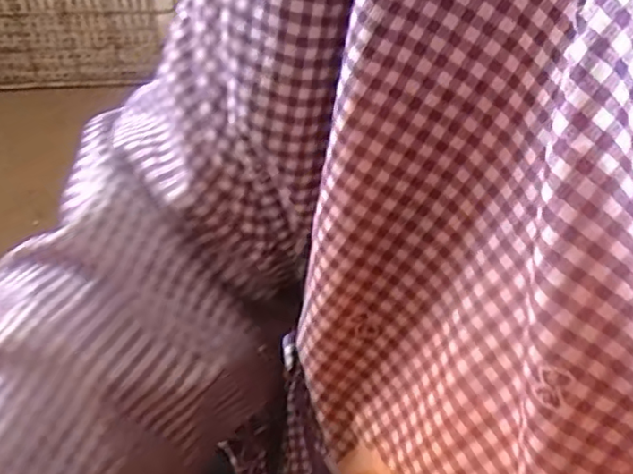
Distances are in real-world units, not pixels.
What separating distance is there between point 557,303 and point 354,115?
73 millimetres

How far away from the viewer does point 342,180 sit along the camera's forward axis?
194 mm

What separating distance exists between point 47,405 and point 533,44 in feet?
0.681

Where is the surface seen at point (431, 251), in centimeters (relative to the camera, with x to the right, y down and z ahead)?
(3.6, 0.4, 20.1)

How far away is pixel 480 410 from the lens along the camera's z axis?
0.633 ft

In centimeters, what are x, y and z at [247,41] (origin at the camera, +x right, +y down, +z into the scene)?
(-2.2, -6.2, 19.6)

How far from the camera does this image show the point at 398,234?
0.664 ft

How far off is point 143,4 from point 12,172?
358mm

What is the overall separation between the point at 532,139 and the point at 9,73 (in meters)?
1.156

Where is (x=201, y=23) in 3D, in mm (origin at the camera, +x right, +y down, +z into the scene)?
(-43, -80, 231)

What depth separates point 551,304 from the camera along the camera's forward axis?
15.2cm

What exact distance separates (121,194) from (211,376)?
85 mm

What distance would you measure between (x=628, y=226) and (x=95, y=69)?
3.779 feet

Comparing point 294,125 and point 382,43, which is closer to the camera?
point 382,43

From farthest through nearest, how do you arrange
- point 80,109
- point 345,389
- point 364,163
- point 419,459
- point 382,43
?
point 80,109
point 345,389
point 419,459
point 364,163
point 382,43

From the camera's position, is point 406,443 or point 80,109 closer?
point 406,443

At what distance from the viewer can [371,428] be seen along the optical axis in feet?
0.770

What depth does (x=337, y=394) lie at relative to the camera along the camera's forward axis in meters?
0.240

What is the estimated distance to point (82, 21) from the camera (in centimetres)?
103.4

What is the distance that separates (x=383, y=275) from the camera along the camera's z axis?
0.210 m

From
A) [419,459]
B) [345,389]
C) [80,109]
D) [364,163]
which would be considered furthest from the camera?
[80,109]

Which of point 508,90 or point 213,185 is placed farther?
point 213,185

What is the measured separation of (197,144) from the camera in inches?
9.47
